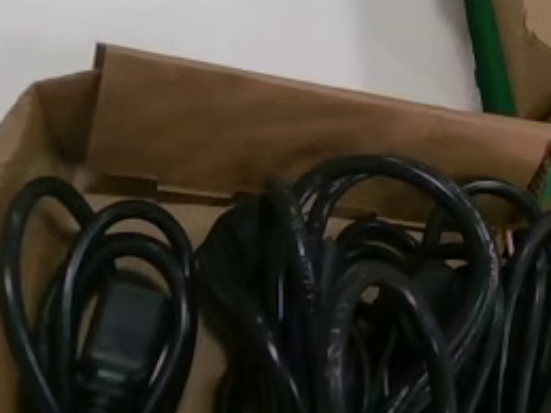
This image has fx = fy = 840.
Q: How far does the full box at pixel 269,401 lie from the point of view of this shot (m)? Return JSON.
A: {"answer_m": 0.250}
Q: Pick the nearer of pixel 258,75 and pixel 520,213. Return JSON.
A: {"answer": "pixel 258,75"}
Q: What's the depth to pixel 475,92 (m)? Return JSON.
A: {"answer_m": 0.384}
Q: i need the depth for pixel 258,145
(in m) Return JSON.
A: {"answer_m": 0.298}
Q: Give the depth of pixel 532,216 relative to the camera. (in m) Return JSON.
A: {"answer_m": 0.308}
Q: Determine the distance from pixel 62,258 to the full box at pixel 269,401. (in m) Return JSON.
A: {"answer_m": 0.088}
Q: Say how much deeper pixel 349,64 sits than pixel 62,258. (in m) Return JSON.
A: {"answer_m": 0.084}
